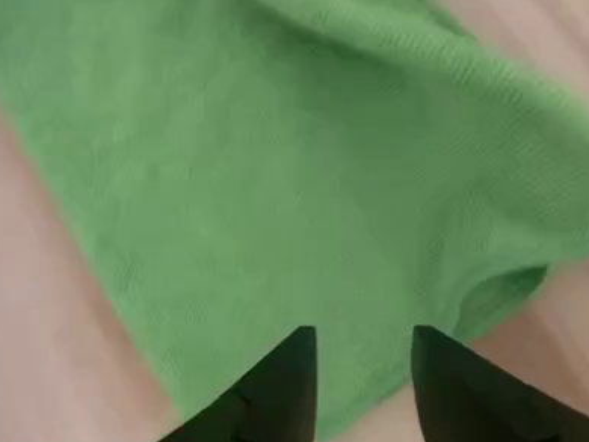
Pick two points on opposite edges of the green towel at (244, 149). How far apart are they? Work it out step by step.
True span ≈ 18.4 cm
Edge pixels: (81, 243), (460, 27)
Span in pixels = √((460 − 81)² + (243 − 27)²) = 436 px
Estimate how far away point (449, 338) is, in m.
0.098
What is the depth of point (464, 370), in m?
0.082
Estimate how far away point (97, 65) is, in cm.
22.6
